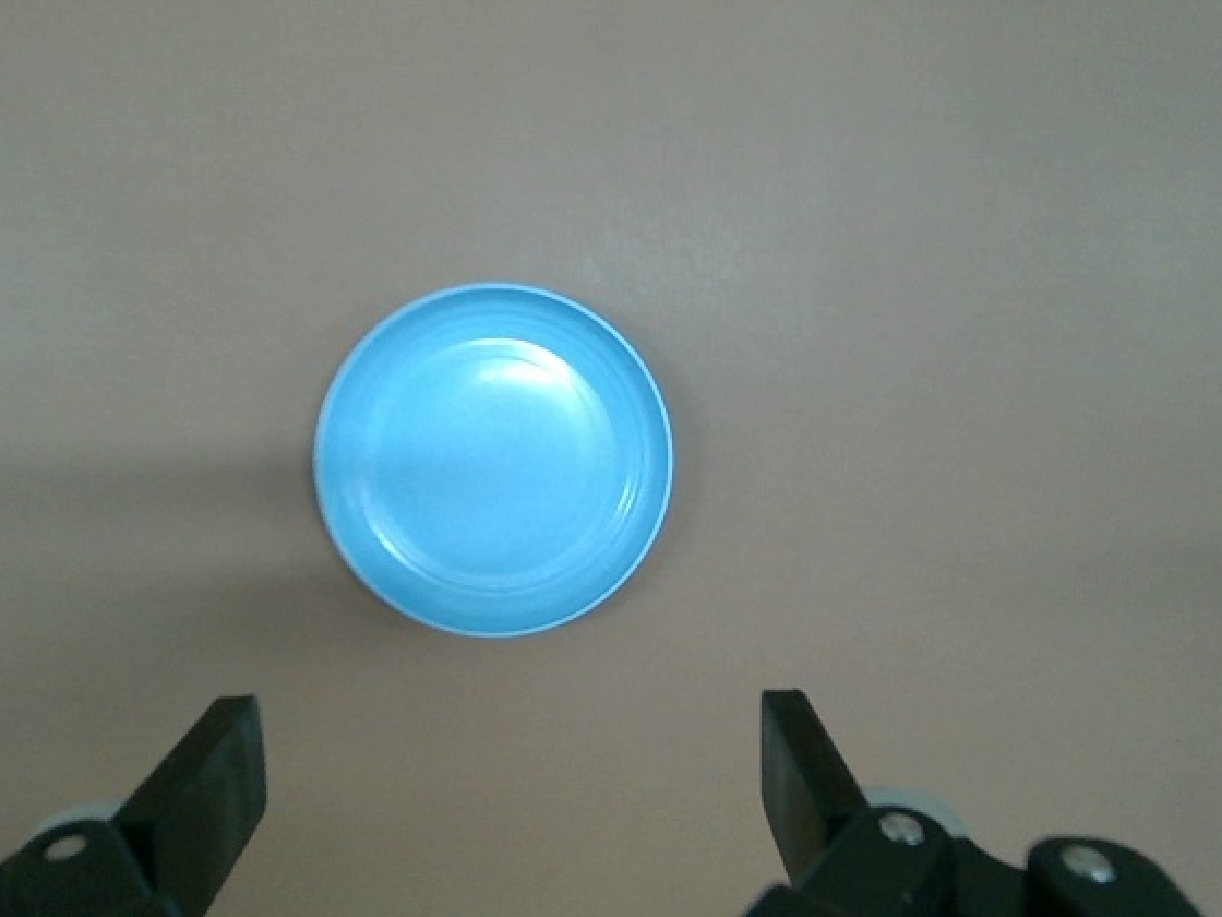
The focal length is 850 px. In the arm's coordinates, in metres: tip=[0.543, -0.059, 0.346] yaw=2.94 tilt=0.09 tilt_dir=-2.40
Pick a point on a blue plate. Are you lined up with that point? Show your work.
Blue plate: at (494, 459)
Spot straight below the gripper: (516, 475)
Gap right in the picture ~ -0.013 m
Gap up in the picture ~ 0.010 m
Picture right, in the arm's axes = (cos(yaw), sin(yaw)) = (cos(2.94), sin(2.94)) = (-0.980, 0.200)
Picture up, in the arm's axes = (-sin(yaw), cos(yaw)) = (-0.200, -0.980)
Move = gap right * picture right + gap up * picture up = -0.013 * (-0.980, 0.200) + 0.010 * (-0.200, -0.980) = (0.011, -0.012) m
Target = tip + move = (0.543, -0.059) + (0.011, -0.012) = (0.554, -0.071) m
Distance to move = sqrt(0.011**2 + (-0.012)**2) = 0.016 m
Lined up (within 0.02 m)? 0.016 < 0.02, so yes
